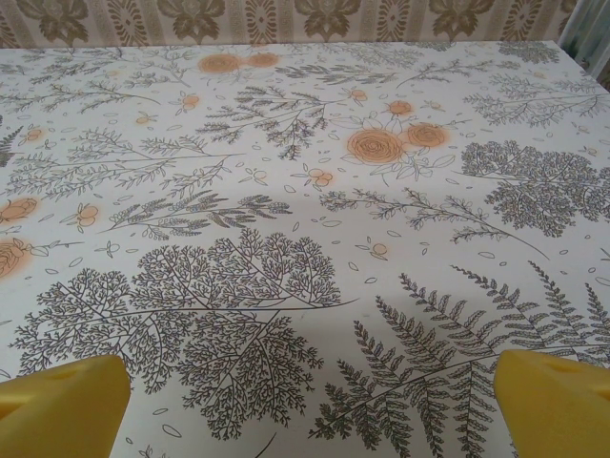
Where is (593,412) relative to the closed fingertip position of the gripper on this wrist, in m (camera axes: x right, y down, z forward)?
(0.048, -0.004, -0.029)

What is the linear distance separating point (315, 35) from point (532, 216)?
0.307 m

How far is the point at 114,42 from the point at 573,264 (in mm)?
473

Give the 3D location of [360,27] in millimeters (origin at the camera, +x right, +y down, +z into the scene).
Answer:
(58, -221, 407)

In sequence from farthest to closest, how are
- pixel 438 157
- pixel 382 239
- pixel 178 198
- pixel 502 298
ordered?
pixel 438 157 > pixel 178 198 > pixel 382 239 > pixel 502 298

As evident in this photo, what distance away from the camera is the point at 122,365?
9.3 cm

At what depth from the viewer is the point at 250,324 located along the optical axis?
0.178 meters

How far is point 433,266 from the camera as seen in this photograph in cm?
19.9

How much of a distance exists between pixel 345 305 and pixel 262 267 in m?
0.049

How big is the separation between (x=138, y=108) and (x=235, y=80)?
0.086 meters

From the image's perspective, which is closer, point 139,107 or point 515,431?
point 515,431

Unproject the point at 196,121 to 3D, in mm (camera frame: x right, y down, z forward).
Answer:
(-86, -83, 287)

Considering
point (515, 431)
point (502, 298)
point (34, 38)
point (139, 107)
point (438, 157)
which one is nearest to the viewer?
point (515, 431)

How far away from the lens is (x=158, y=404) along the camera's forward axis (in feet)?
0.506

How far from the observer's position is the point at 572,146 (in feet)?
0.879

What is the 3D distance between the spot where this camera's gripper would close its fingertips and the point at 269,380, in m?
0.076

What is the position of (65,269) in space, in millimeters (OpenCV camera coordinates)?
(-130, 22, 198)

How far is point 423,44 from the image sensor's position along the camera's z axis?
37.7cm

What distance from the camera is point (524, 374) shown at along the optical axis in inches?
3.25

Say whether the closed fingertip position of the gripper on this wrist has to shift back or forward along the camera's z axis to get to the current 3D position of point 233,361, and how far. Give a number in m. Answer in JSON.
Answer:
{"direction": "forward", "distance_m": 0.073}

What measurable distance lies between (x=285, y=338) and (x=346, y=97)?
0.704 ft

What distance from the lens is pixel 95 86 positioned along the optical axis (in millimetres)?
323

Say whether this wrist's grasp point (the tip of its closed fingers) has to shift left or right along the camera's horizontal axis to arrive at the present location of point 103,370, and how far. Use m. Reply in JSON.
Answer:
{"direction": "left", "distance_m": 0.048}

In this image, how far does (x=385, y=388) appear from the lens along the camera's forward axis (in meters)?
0.159

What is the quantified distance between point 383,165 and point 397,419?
0.159 meters

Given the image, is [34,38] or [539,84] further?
[34,38]

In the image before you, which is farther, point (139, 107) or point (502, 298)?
point (139, 107)
